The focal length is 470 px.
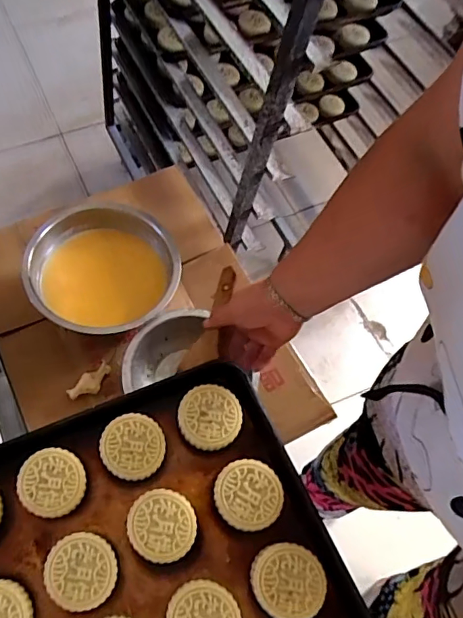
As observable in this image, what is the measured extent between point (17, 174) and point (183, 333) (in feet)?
3.593

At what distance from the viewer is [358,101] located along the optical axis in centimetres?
140.9

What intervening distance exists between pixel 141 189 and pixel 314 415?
497 millimetres

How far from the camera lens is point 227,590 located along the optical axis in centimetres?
45.6

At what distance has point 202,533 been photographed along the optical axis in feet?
1.625

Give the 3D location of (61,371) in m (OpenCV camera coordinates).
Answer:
(-0.264, 0.098, 0.686)

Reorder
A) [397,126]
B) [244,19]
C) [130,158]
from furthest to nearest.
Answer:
[130,158]
[244,19]
[397,126]

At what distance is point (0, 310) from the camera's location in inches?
27.90

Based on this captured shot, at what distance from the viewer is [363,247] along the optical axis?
48.8 cm

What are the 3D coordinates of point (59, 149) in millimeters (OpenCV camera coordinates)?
(-596, -535, 1575)

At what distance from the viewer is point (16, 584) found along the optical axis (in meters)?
0.426

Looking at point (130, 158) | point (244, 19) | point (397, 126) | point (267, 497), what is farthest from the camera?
point (130, 158)

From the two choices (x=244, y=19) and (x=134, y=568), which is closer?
(x=134, y=568)

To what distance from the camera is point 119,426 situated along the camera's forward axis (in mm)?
503

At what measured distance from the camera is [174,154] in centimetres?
121.5

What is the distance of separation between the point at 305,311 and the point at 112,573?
0.349 metres

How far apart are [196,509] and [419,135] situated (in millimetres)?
407

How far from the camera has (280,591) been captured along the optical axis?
456mm

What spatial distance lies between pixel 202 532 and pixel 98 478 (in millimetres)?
128

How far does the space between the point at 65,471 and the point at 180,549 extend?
0.144m

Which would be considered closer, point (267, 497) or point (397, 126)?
point (397, 126)

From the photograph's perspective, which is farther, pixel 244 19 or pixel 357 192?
pixel 244 19

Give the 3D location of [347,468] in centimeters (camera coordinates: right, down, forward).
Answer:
(17.2, 25.4, 76.4)
